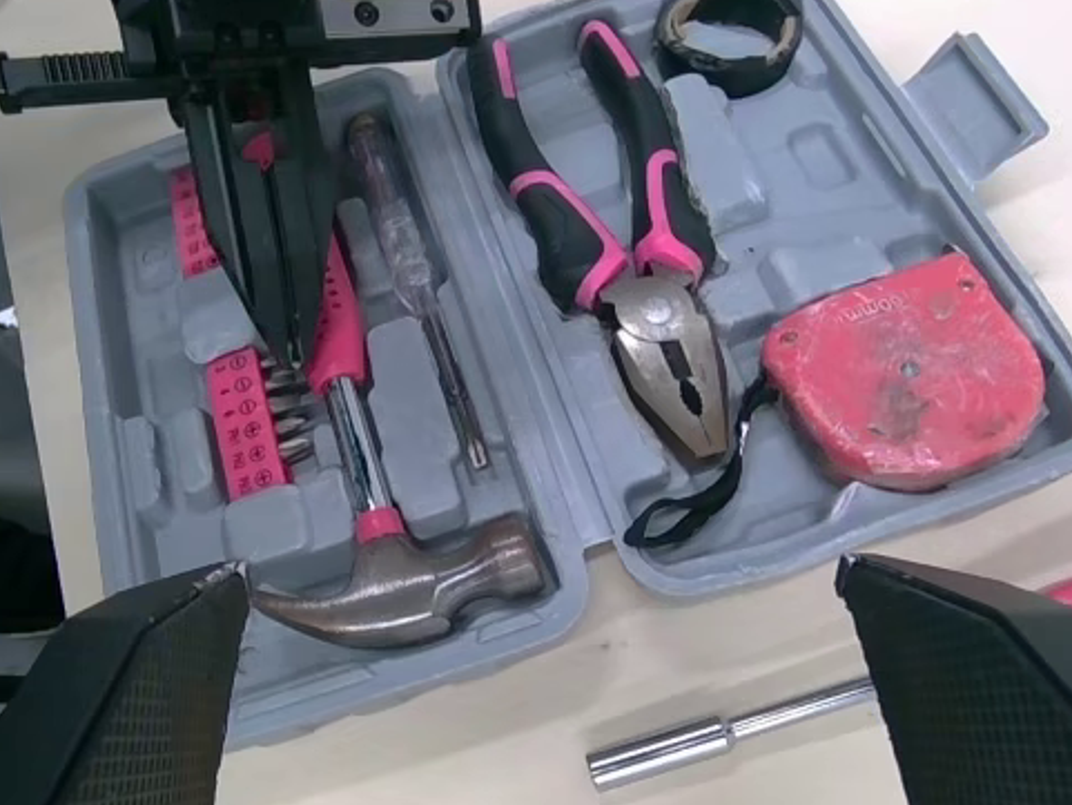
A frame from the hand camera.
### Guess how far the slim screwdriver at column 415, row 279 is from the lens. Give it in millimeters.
Around 253 millimeters.

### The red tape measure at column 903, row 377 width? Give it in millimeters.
Around 58 millimeters.

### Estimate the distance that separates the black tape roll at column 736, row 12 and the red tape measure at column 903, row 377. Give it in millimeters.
Around 144 millimeters.

